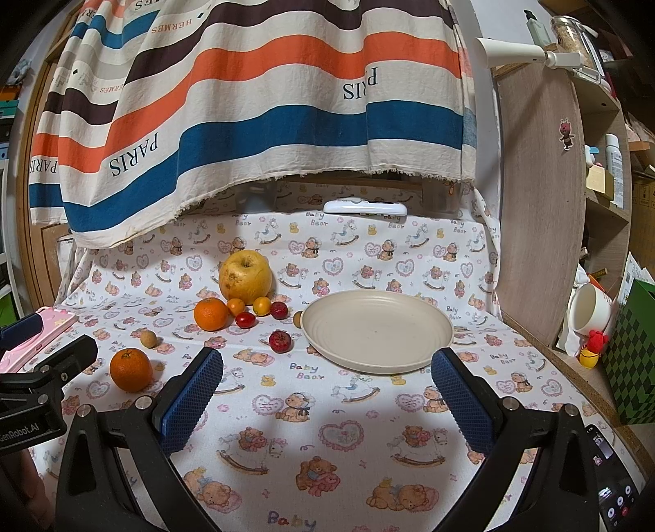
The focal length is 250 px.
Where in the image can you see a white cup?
[590, 307]

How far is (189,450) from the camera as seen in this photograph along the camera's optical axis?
14.1 centimetres

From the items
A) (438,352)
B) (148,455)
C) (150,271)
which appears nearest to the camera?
(148,455)

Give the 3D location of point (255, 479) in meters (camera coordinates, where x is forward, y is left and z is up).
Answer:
(0.129, 0.051, -0.143)

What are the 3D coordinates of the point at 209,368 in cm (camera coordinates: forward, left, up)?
(8.9, 4.7, -3.7)

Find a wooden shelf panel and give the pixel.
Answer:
[540, 204]

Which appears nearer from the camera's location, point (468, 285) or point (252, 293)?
point (252, 293)

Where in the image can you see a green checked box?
(631, 352)

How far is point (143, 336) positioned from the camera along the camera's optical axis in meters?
0.255

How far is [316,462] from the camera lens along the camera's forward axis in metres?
0.148

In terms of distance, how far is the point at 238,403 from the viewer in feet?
0.658

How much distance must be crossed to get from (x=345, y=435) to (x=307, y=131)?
383mm

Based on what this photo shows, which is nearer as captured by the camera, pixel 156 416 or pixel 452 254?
pixel 156 416

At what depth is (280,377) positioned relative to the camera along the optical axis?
243 mm

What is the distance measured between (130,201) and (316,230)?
13.93 inches

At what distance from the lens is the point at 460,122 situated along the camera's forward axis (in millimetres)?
309

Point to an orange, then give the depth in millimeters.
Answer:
(130, 369), 176 millimeters

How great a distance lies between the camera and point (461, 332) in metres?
0.350

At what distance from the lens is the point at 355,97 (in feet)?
1.257

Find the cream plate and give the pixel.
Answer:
[430, 348]

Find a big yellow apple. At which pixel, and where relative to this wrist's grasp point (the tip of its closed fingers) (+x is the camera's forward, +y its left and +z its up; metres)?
(245, 276), offset (0.235, 0.125, 0.035)

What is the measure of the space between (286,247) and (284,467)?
350 millimetres

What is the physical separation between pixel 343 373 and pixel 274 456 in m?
0.122
